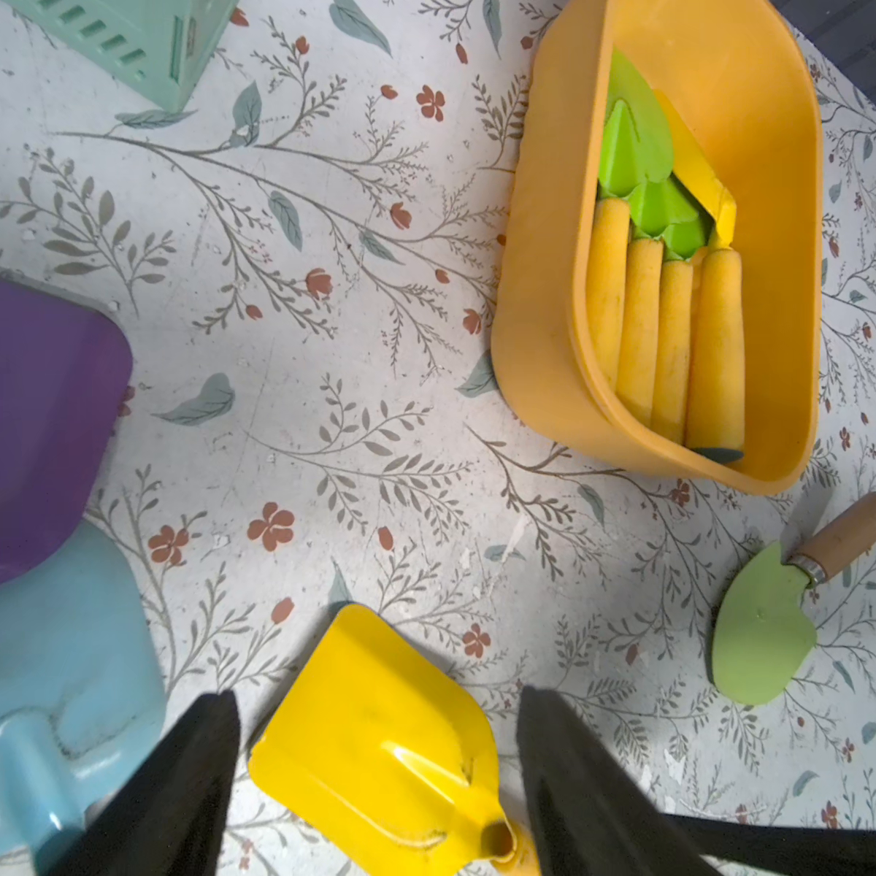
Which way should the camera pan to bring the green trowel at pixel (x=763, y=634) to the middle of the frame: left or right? right
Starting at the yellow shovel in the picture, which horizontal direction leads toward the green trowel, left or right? right
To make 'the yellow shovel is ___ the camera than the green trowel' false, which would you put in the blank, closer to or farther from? farther from
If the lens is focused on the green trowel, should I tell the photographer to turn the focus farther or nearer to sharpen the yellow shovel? nearer
